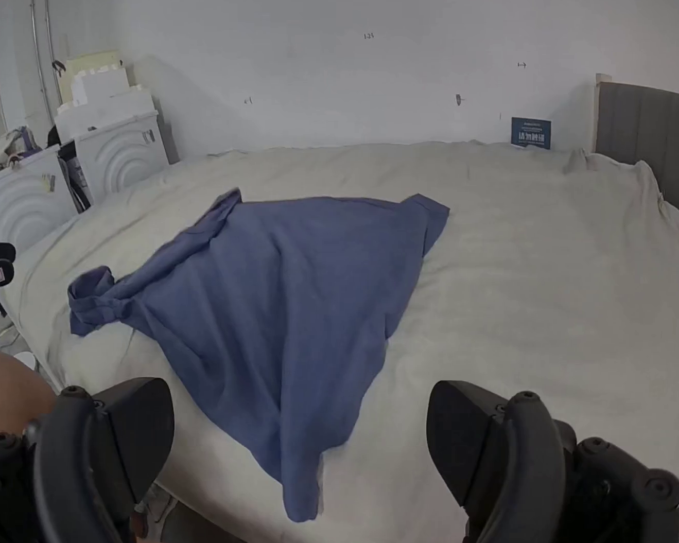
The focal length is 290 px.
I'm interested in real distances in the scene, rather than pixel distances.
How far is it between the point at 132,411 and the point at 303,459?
181mm

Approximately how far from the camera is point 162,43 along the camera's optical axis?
111.3cm

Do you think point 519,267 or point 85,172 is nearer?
point 519,267

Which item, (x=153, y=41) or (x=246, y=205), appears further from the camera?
(x=153, y=41)

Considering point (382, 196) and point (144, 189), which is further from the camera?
point (144, 189)

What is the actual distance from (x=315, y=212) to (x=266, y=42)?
107.4 cm

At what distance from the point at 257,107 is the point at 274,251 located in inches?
44.76

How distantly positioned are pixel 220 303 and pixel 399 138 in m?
1.063

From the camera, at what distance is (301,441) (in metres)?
0.218

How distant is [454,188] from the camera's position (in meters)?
0.605

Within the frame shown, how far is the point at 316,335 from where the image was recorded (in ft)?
1.034

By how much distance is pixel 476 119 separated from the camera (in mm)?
988

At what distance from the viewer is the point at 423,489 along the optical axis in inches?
7.11

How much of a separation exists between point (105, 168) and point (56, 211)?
33.8cm

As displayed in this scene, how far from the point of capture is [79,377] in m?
0.280

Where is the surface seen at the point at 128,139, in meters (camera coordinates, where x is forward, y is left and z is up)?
(1.147, 1.095, 0.683)

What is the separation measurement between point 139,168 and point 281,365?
1.543m

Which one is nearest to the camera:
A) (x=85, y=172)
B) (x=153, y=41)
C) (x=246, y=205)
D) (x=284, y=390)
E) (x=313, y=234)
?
(x=284, y=390)

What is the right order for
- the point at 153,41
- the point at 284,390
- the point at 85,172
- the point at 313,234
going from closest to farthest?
the point at 284,390, the point at 313,234, the point at 85,172, the point at 153,41

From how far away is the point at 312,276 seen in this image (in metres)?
0.393

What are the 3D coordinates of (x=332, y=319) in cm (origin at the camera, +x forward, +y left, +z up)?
(33.0, 0.8, -5.5)

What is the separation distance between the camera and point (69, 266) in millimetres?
509

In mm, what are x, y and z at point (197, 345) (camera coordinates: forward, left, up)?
(310, 164, -90)
